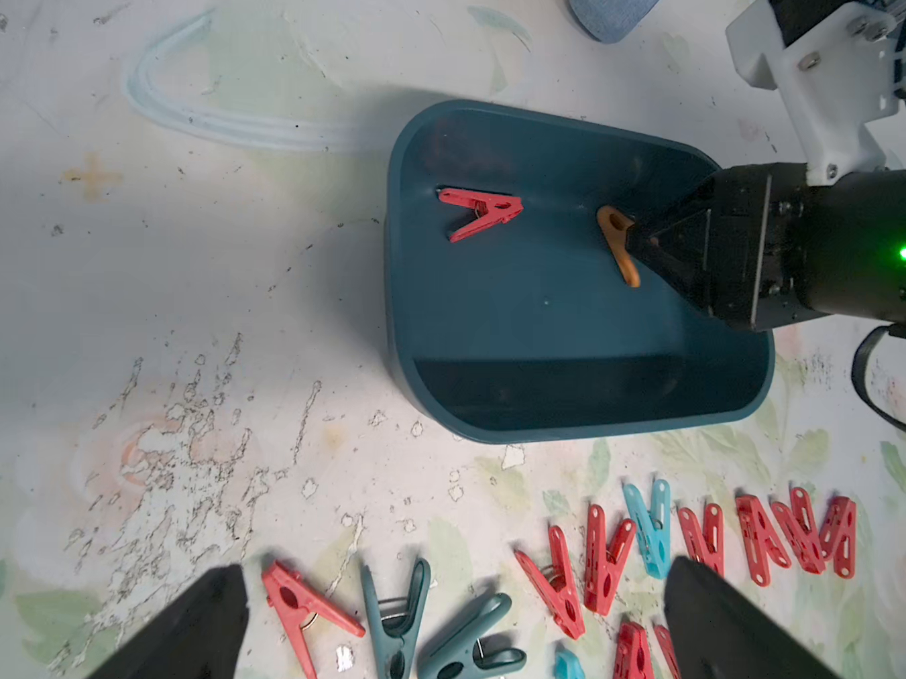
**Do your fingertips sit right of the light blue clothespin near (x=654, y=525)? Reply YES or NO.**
NO

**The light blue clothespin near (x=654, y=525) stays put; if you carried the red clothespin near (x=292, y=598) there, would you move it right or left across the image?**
right

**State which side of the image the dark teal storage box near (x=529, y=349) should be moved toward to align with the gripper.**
left

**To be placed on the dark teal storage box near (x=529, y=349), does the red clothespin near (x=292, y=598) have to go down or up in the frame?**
up

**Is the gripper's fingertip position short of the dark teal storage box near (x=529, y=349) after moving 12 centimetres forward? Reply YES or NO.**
YES

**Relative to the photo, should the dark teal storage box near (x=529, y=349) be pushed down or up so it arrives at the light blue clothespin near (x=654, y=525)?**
down

